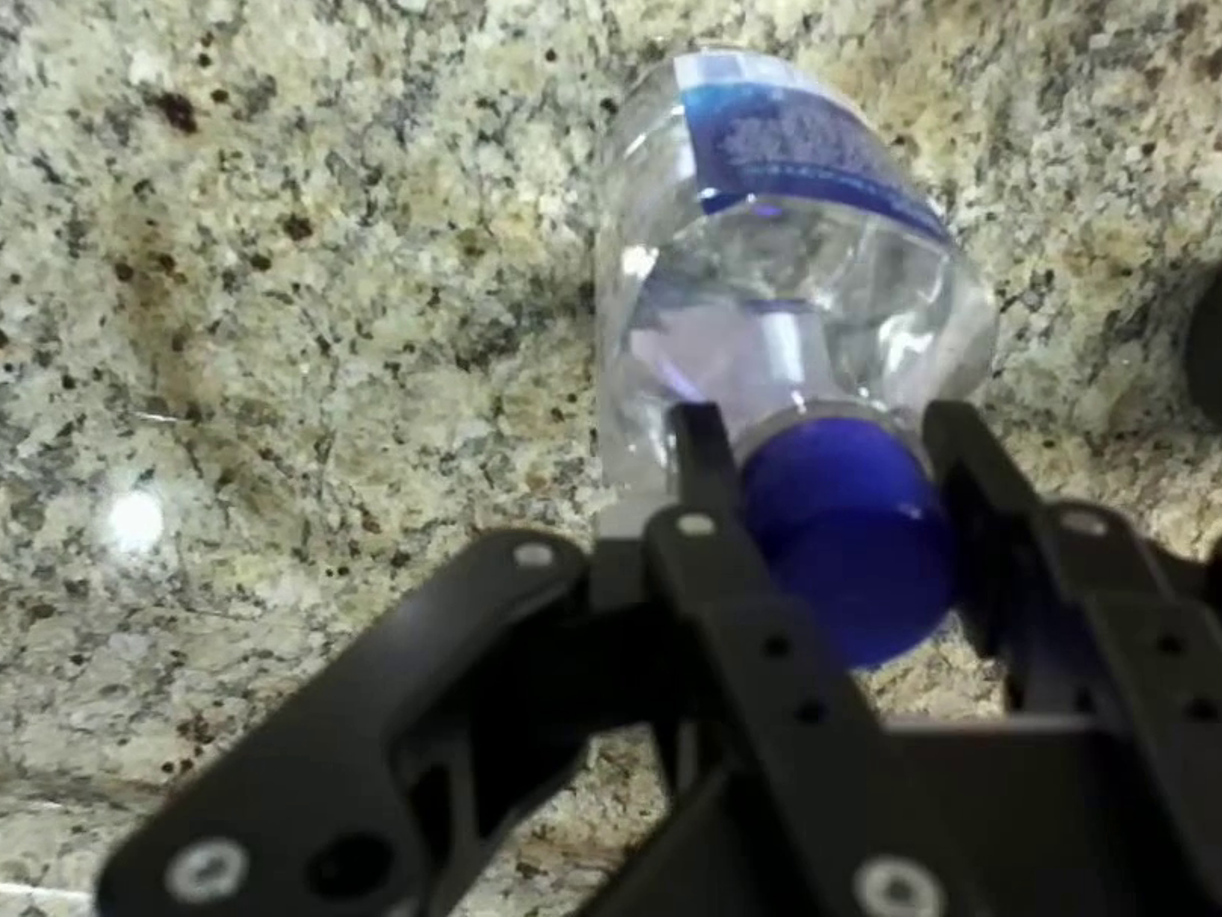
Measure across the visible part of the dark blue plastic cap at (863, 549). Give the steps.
True span ≈ 3.3 cm
Edges: (789, 427), (919, 642)
Apparent span = √((919 - 789)² + (642 - 427)²) = 251 px
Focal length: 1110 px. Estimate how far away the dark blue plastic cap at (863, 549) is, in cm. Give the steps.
Depth = focal length · true span / apparent span = 1110 · 3.3 / 251 = 14.6 cm
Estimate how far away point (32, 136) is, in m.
0.289
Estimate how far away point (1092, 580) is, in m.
0.116
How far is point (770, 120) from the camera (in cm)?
21.2
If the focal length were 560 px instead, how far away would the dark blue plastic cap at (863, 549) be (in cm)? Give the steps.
Depth = focal length · true span / apparent span = 560 · 3.3 / 251 = 7.4 cm
